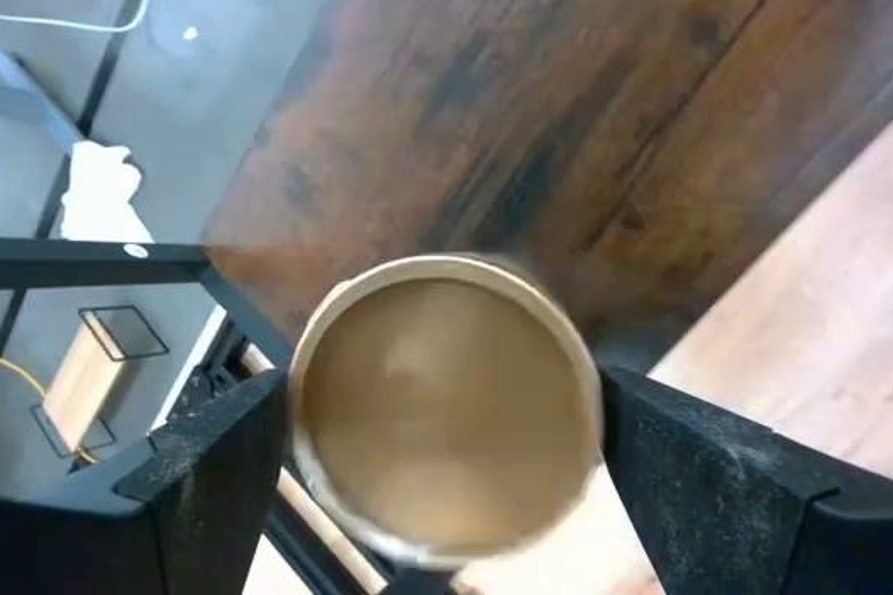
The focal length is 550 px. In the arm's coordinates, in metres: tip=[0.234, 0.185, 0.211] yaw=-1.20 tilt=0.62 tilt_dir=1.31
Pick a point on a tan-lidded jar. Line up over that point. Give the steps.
Tan-lidded jar: at (441, 411)
Spot straight below the gripper: (443, 390)
Offset right in the picture ~ 0.001 m
Offset up in the picture ~ -0.004 m
Picture right, in the arm's axes = (cos(yaw), sin(yaw)) = (cos(-1.20), sin(-1.20)) = (0.362, -0.932)
Picture up, in the arm's axes = (-sin(yaw), cos(yaw)) = (0.932, 0.362)
Move = offset right * picture right + offset up * picture up = 0.001 * (0.362, -0.932) + (-0.004) * (0.932, 0.362) = (-0.003, -0.002) m
New position = tip + move = (0.234, 0.185) + (-0.003, -0.002) = (0.231, 0.183) m
Length of the move = sqrt((-0.003)**2 + (-0.002)**2) = 0.004 m
Lined up to begin with (within 0.02 m)? 0.004 < 0.02, so yes
